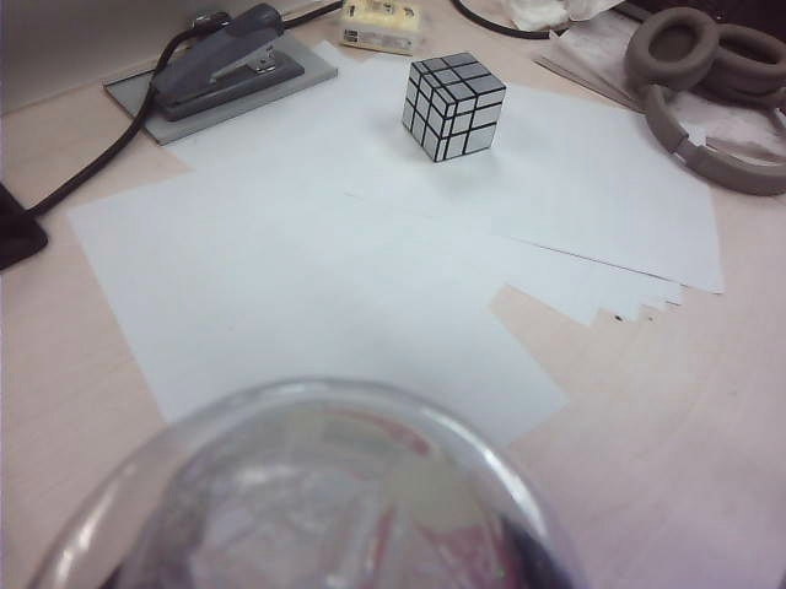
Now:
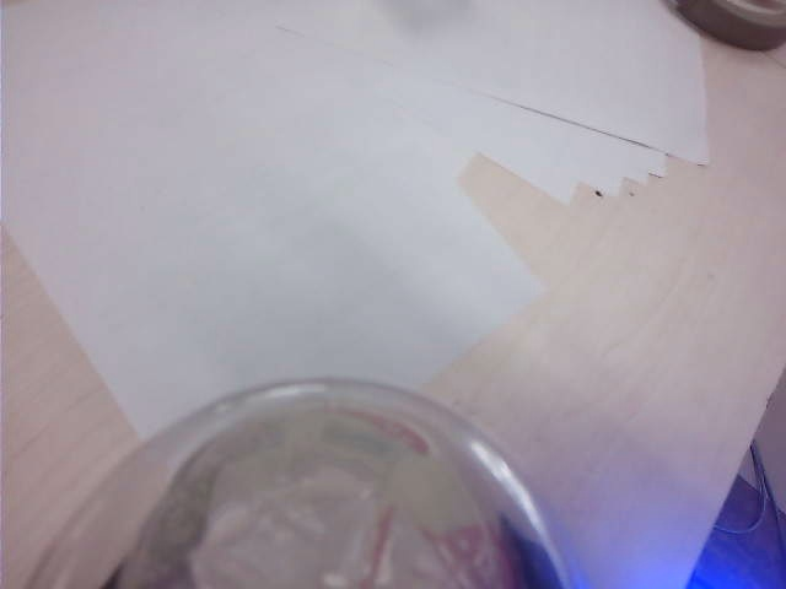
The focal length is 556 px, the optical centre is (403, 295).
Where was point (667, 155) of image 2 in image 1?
[683, 285]
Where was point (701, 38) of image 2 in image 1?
[711, 188]
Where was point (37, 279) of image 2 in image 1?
[146, 380]
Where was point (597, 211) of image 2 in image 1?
[617, 333]
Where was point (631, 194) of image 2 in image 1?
[650, 319]
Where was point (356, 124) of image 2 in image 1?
[404, 263]
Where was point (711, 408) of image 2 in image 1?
[743, 519]
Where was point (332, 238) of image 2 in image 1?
[379, 352]
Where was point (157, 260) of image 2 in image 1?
[238, 368]
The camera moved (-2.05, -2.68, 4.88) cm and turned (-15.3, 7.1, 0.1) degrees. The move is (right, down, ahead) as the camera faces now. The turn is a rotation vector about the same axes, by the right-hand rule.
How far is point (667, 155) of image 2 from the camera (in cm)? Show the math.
Same point in image 1: (683, 285)
Lens distortion: small
Corrected for the turn = (683, 285) rotated by (15.3, -7.1, -0.1) degrees = (610, 136)
Shift in x = 610 − 667 = -57 px
Pixels from centre = 610 − 403 = 207 px
Depth = (focal length × move right − pixels from centre × move ahead) / shift = (556 × (-2.05) − 207 × 4.88) / (-57) = (-1139.8 − 1010.16) / (-57) = -2149.96 / (-57) = 37.7 cm
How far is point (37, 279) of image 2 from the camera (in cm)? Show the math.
Same point in image 1: (146, 380)
Lens distortion: small
Corrected for the turn = (146, 380) rotated by (15.3, -7.1, -0.1) degrees = (58, 232)
Shift in y = 232 − 279 = -47 px
Pixels from centre = 232 − 295 = -63 px
Depth = (focal length × move down − pixels from centre × move ahead) / shift = (556 × (-2.68) − (-63) × 4.88) / (-47) = (-1490.08 − (-307.44)) / (-47) = -1182.64 / (-47) = 25.2 cm
